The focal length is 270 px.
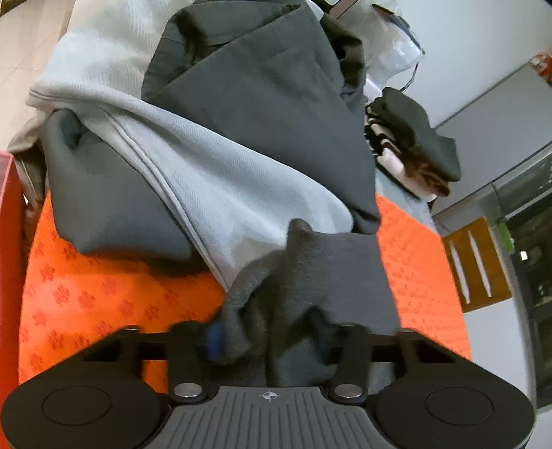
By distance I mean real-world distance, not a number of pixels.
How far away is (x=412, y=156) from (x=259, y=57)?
0.481 meters

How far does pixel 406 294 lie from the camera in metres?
0.394

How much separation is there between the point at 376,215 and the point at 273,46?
0.193 meters

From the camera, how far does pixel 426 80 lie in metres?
1.106

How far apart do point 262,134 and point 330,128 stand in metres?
0.080

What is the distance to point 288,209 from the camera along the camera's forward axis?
0.645ft

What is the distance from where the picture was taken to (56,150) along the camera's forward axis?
0.119m

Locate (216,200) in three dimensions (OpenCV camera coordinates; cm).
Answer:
(-3.6, -1.5, 16.4)

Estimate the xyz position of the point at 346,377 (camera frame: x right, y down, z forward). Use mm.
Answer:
(19, 40, 62)

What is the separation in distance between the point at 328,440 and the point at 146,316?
154mm

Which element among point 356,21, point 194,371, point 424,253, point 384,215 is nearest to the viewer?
point 194,371

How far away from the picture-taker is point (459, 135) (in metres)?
1.274

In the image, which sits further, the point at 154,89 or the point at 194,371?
the point at 154,89

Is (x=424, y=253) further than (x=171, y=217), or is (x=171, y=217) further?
(x=424, y=253)

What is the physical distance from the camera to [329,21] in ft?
0.850

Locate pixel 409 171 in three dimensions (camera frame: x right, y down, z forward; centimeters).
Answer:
(30.4, -12.5, 56.6)

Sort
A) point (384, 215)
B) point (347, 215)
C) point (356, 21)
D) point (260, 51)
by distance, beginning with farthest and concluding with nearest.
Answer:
point (356, 21) → point (384, 215) → point (347, 215) → point (260, 51)

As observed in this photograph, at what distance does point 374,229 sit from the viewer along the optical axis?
0.279m

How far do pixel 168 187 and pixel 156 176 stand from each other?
0.034 feet

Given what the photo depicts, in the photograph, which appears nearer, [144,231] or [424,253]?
[144,231]

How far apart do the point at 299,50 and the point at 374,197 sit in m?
0.169

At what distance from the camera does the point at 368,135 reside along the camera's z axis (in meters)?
0.596

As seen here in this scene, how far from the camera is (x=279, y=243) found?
0.599 ft
